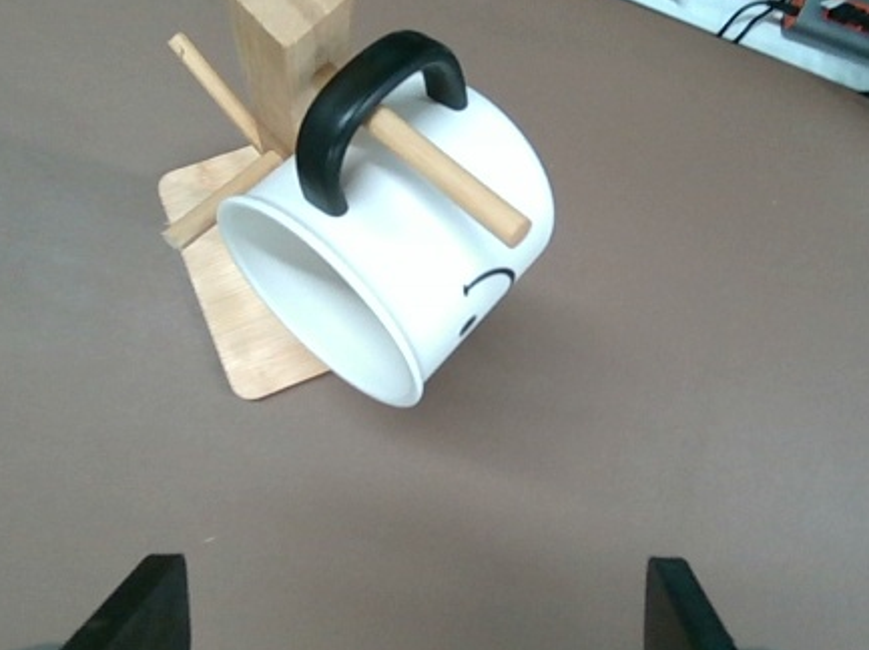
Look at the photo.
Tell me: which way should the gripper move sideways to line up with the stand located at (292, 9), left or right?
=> left
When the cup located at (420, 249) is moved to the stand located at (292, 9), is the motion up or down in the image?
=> up
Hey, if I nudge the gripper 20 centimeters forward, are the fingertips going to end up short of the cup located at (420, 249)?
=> nope
